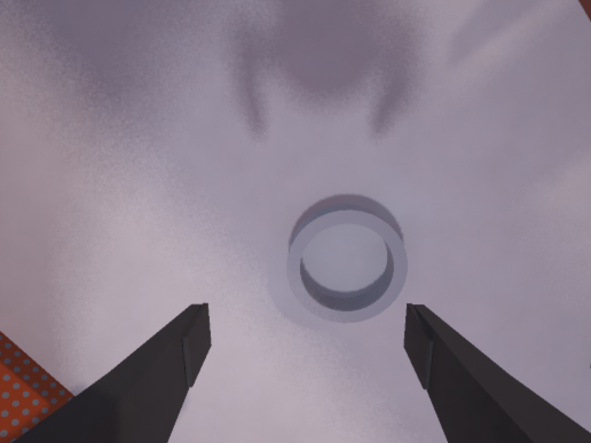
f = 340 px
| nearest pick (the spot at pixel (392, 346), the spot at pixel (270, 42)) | spot at pixel (270, 42) |
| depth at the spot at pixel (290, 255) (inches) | 10.8 |
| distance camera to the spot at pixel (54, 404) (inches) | 20.7 |
